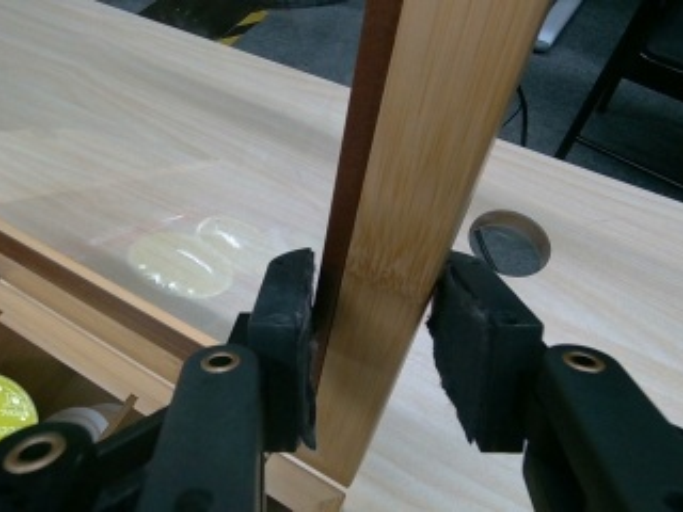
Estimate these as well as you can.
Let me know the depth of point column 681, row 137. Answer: 124.6 cm.
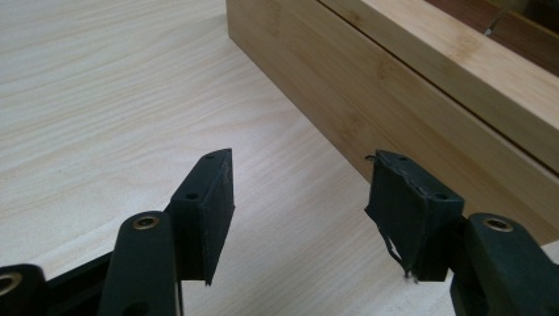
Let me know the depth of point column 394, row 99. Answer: 12.5 cm.
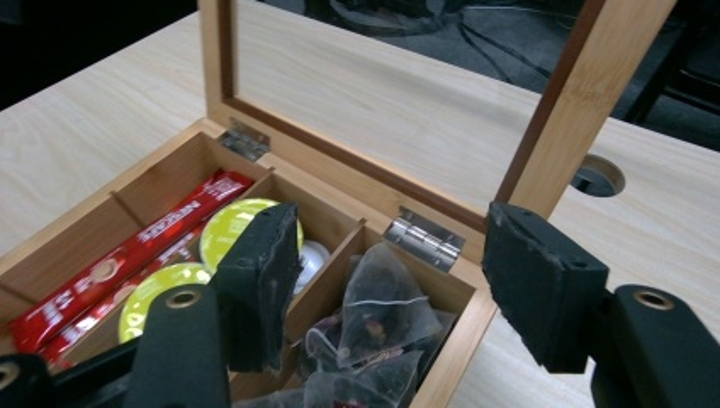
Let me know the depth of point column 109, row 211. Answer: 22.5 cm.
